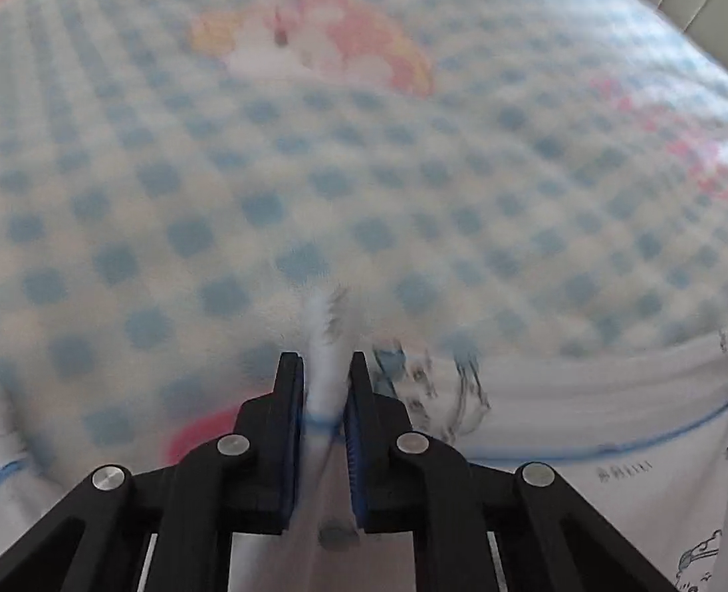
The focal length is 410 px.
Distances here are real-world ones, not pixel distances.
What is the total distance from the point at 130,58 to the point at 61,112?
5.9 cm

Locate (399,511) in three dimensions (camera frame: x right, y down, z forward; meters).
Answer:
(0.007, 0.038, 0.066)

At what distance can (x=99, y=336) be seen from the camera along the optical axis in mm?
119

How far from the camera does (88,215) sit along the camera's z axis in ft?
0.443

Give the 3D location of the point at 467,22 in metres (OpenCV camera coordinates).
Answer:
(0.084, -0.200, 0.250)

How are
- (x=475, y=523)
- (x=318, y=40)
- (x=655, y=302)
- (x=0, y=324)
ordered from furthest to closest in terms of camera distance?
(x=318, y=40)
(x=655, y=302)
(x=0, y=324)
(x=475, y=523)

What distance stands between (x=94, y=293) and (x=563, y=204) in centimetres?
22.8

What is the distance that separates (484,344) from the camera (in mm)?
159

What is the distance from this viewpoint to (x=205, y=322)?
0.133 m

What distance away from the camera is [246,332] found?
13.5 centimetres

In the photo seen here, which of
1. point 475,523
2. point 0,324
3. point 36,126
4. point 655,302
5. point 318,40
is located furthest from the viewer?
point 318,40

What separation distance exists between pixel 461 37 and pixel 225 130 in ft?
0.615

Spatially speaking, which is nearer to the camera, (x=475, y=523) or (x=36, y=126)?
(x=475, y=523)

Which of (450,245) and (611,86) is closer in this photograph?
(450,245)

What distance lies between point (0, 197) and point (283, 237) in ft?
0.435

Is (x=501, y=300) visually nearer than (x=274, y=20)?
Yes

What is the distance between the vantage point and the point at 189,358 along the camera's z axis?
0.126 m

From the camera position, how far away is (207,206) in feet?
0.500

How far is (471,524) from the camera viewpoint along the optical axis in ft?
0.191

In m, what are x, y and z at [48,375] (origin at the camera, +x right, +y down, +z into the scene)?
(-0.105, 0.030, 0.107)

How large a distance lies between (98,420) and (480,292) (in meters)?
0.154

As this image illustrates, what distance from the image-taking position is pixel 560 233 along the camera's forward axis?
0.647 ft
